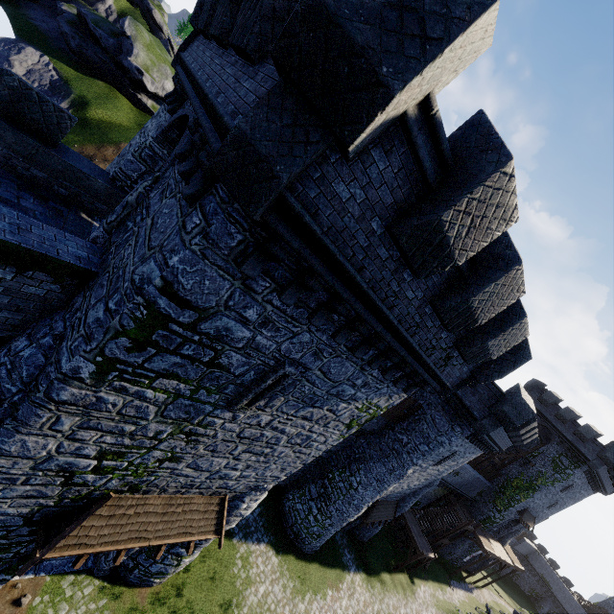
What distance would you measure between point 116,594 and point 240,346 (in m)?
12.8

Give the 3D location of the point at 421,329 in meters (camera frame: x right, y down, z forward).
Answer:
(2.74, 0.54, 7.33)

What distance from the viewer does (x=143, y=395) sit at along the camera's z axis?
6168mm

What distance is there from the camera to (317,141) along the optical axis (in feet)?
11.5

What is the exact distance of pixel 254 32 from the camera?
450 centimetres

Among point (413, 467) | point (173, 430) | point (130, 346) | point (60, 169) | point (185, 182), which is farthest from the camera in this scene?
point (413, 467)

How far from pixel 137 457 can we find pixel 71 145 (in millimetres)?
36983

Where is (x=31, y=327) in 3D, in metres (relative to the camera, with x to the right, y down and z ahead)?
(-5.42, 0.40, 6.03)

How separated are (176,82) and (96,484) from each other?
451 inches

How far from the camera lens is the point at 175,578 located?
1352 cm

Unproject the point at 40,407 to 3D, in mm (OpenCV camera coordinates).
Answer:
(-4753, 1790, 5480)

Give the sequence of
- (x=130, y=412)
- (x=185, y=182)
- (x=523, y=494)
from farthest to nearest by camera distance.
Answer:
1. (x=523, y=494)
2. (x=130, y=412)
3. (x=185, y=182)

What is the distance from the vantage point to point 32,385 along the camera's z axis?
5.42 metres

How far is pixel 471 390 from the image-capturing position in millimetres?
18844

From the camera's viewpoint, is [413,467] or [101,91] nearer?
[413,467]

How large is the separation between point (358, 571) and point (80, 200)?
29511 millimetres

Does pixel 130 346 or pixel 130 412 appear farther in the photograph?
pixel 130 412

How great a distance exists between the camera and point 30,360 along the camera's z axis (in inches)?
214

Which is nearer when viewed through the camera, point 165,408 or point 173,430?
point 165,408

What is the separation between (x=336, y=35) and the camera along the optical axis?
303 centimetres

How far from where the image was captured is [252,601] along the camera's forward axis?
1565 centimetres

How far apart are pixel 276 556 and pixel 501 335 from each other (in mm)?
19198

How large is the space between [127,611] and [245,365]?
1251 centimetres
